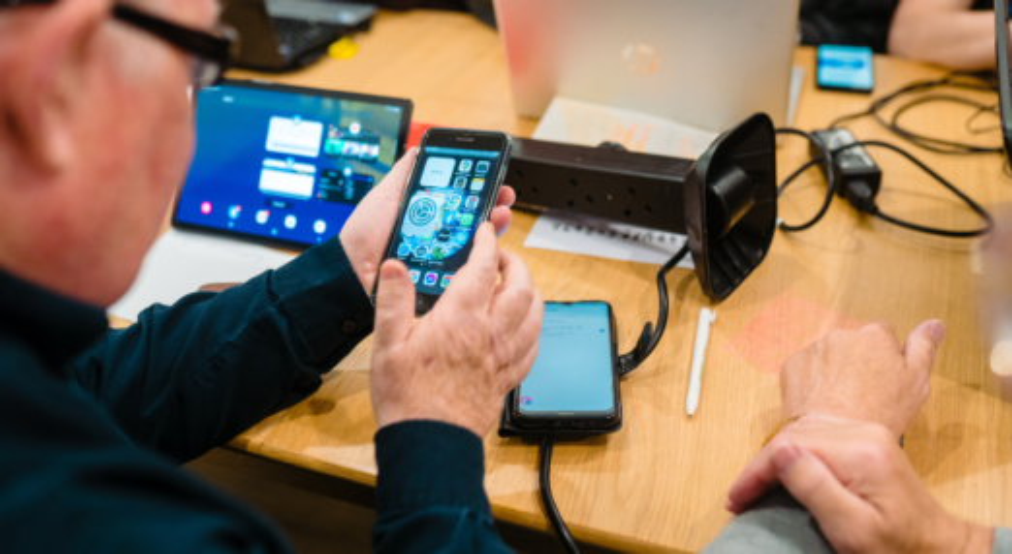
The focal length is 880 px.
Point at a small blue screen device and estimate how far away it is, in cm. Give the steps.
Position in the image: (572, 367)
Edge pixels: (557, 419), (592, 303)
Size in pixels = sqrt((592 - 557)**2 + (419 - 303)**2) = 121 px
True size ~ 9.2 cm
Distance = focal length * true size / size in pixels = 880 * 9.2 / 121 = 66.9 cm
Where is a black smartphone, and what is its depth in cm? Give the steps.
Position in the image: (446, 206)
Edge pixels: (415, 312), (475, 132)
Size in pixels = sqrt((475 - 415)**2 + (312 - 132)**2) = 190 px
True size ~ 15.2 cm
Distance = focal length * true size / size in pixels = 880 * 15.2 / 190 = 70.4 cm
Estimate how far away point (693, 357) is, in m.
0.702
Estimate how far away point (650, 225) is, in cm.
80.6
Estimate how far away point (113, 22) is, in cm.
47.0
